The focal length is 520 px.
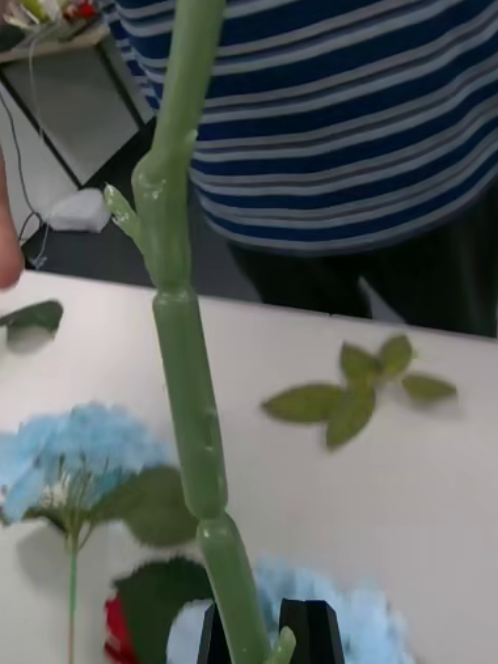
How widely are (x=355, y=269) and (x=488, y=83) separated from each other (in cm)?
28.1

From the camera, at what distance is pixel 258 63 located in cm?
41.2

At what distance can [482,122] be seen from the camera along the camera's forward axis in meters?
0.457

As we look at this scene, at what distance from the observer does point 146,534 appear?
414mm

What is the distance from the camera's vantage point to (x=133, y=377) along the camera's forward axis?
0.556 metres

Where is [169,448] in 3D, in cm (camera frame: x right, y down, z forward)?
(-7.3, 10.8, 47.3)

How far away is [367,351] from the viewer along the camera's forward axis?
457mm

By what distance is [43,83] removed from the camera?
95.54 inches

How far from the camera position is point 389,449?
391 millimetres

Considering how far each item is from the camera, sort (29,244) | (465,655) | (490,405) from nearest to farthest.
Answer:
(465,655)
(490,405)
(29,244)

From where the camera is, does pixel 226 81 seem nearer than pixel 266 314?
Yes

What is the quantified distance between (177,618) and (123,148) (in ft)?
9.316

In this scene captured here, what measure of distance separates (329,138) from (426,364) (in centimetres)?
21.1

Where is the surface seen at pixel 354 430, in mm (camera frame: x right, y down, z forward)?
(85, 79, 410)

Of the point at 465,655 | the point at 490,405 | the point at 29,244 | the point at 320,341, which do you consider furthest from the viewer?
the point at 29,244

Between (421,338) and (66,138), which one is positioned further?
(66,138)

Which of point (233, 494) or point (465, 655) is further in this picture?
point (233, 494)

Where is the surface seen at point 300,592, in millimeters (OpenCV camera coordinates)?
(28, 143, 274)

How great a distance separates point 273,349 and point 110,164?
8.390 feet

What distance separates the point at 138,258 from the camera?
214.8 centimetres

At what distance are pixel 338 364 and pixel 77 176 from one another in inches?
100.45

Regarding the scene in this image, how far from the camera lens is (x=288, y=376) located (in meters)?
0.475

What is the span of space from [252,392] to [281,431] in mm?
56
